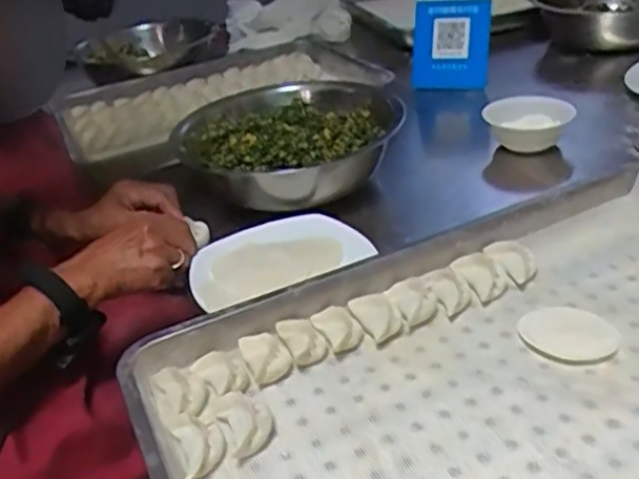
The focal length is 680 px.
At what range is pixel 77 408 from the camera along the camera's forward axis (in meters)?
0.666

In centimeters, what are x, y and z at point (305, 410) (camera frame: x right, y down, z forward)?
(-1.1, 13.5, 54.0)

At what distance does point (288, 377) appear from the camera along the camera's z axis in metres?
0.571

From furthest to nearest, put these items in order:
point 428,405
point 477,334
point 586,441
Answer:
point 477,334
point 428,405
point 586,441

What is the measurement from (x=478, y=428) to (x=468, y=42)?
0.778m

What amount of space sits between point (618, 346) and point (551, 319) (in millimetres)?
59

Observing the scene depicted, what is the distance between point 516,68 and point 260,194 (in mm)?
746

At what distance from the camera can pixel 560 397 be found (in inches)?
20.48

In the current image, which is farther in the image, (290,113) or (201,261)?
(290,113)

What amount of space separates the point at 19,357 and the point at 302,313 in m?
0.262

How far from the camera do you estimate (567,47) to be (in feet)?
4.102

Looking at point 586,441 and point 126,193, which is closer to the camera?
point 586,441

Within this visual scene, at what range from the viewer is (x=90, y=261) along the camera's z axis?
2.216 ft

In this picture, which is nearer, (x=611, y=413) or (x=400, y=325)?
(x=611, y=413)

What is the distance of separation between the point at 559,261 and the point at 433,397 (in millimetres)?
222

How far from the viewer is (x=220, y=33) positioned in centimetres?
141.7

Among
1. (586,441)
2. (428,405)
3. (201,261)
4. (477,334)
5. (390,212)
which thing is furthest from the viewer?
(390,212)

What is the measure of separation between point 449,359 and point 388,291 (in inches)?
3.64

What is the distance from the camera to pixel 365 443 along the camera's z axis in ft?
1.657

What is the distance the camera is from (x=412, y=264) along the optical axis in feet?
2.125

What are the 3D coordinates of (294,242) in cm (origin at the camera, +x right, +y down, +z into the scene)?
(-2.7, 0.3, 75.0)

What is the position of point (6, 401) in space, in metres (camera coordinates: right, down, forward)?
(-0.281, 0.146, 0.613)

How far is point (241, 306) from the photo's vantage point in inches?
23.61
